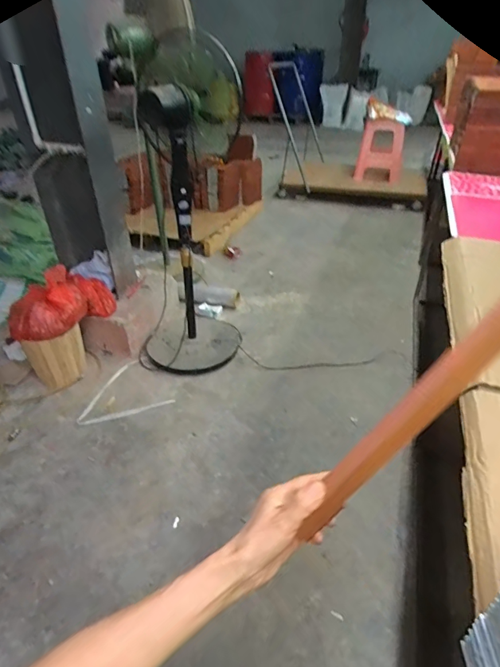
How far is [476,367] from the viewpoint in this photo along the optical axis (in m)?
0.401

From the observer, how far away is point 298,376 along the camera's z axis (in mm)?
1733

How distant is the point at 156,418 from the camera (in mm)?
1533

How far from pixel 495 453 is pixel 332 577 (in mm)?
693

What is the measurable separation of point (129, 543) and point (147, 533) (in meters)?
0.071

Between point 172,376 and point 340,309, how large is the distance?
930 millimetres

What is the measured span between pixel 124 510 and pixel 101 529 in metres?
0.080

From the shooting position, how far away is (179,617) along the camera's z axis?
13.41 inches

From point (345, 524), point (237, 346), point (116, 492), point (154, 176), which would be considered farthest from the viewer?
point (154, 176)

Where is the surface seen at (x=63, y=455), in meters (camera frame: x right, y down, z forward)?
(-0.643, 0.421, 1.419)

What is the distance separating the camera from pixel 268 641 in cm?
96.1

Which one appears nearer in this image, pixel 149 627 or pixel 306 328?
pixel 149 627

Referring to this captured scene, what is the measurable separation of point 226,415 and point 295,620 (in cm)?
71.8

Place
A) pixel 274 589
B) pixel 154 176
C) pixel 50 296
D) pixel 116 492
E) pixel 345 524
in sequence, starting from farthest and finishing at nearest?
1. pixel 154 176
2. pixel 50 296
3. pixel 116 492
4. pixel 345 524
5. pixel 274 589

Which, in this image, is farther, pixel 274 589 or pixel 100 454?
pixel 100 454

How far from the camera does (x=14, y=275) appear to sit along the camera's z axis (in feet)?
6.744

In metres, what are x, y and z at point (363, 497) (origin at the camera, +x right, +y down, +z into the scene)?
(0.340, 0.491, 1.232)

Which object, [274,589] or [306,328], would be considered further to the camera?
[306,328]

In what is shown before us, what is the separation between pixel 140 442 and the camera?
1450 mm

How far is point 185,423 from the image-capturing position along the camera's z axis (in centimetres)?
152.8

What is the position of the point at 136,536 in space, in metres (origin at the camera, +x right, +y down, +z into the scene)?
(-0.338, 0.602, 1.220)

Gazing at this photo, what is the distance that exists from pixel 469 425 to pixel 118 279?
1757 mm

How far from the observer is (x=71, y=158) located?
5.490 ft
